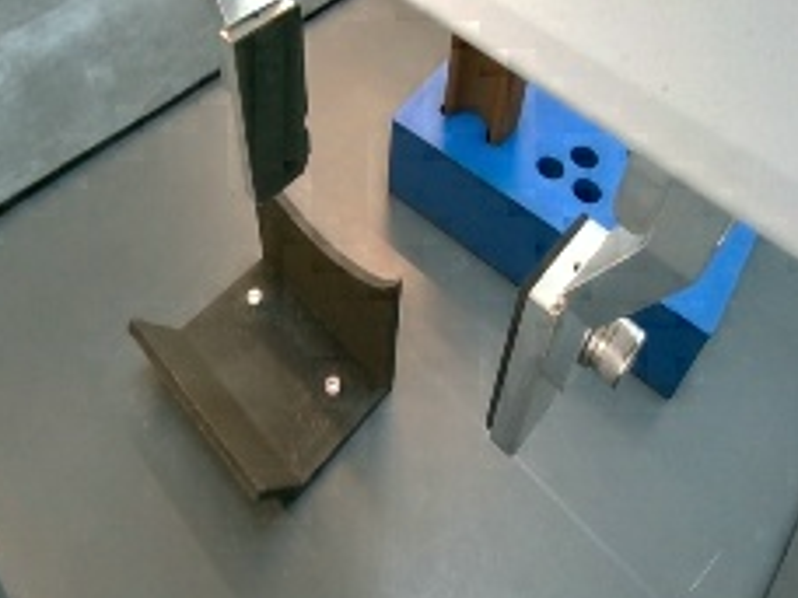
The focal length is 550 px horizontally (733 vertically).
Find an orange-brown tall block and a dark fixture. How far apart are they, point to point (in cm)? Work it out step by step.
Orange-brown tall block: pixel (477, 99), depth ≈ 37.8 cm
Dark fixture: pixel (271, 365), depth ≈ 34.5 cm
Offset across the image ≈ 19.6 cm
Depth offset = 37.8 - 34.5 = 3.3 cm
Total distance = √(offset across the image² + depth offset²) = √(19.6² + 3.3²) = 19.9 cm
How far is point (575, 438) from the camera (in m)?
0.33
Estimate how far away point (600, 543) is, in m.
0.30
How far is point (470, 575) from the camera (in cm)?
29.5
